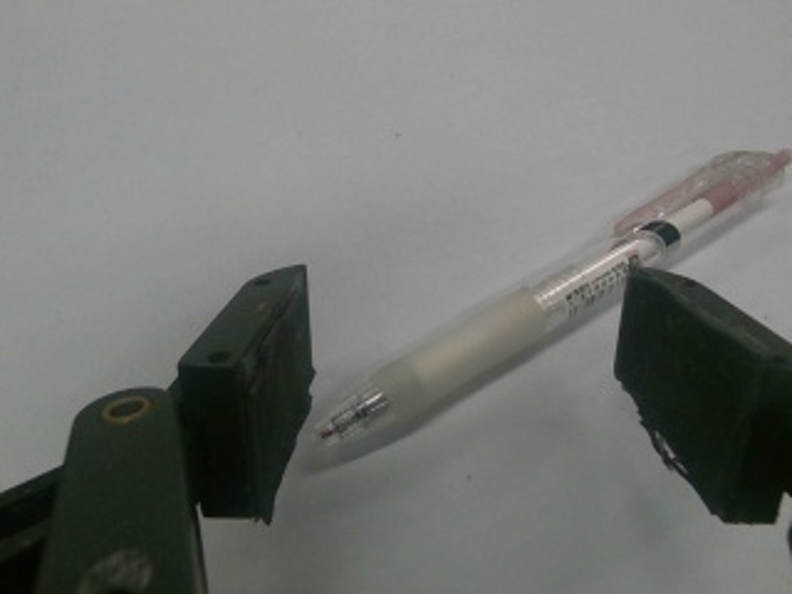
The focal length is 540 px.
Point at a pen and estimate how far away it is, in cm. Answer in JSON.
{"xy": [409, 384], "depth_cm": 10.7}
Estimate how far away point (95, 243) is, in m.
0.137
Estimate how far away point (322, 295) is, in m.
0.130
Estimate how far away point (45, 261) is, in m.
0.134
